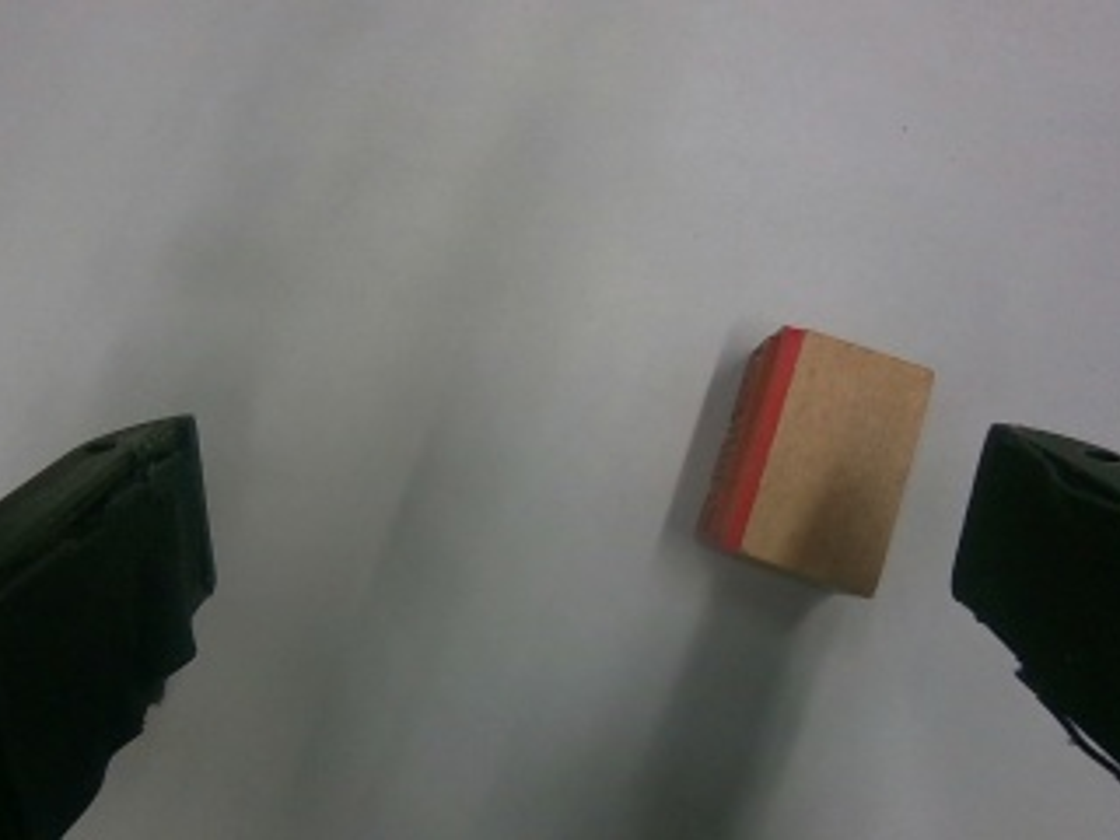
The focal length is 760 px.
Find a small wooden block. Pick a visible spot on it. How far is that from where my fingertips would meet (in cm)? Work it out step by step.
Where the fingertips would meet: pixel (580, 464), depth ≈ 11.2 cm
Small wooden block: pixel (820, 463), depth ≈ 10.9 cm
Ahead = object depth - fingertip depth = 10.9 - 11.2 = -0.3 cm
Right of the fingertips ≈ 3.5 cm
Down from the fingertips ≈ 0.0 cm
Total distance = sqrt(ahead^2 + right^2 + down^2) = sqrt((-0.3)^2 + 3.5^2 + 0.0^2) = 3.5 cm
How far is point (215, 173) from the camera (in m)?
0.137
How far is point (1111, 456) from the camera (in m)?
0.078
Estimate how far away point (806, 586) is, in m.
0.120
